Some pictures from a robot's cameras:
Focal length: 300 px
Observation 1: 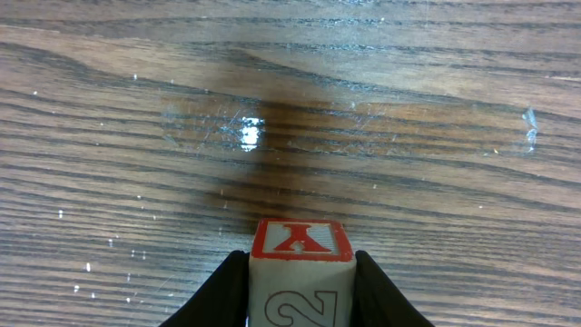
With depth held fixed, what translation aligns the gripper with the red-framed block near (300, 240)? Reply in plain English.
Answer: To line the gripper up with the red-framed block near (300, 240), it should move 0.4 cm right and 1.3 cm up.
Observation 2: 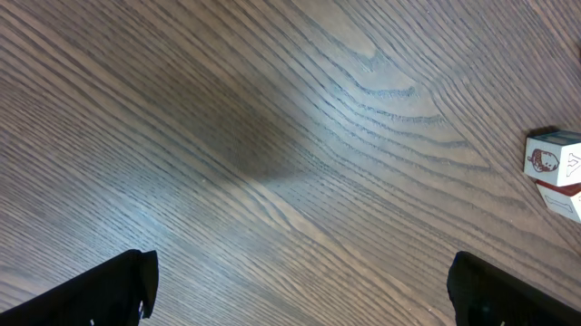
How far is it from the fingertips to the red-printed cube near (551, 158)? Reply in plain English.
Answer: The red-printed cube near (551, 158) sits 22.3 cm from the gripper's fingertips.
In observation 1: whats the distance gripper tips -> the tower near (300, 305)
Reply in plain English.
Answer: The tower near (300, 305) lies roughly 1.8 cm from the fingertips.
